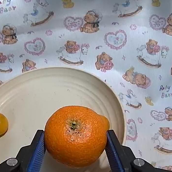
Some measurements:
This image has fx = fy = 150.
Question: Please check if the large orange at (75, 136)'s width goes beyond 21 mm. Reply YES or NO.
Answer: YES

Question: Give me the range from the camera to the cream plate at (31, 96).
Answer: about 21.7 cm

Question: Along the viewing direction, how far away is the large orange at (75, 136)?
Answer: about 9.8 cm

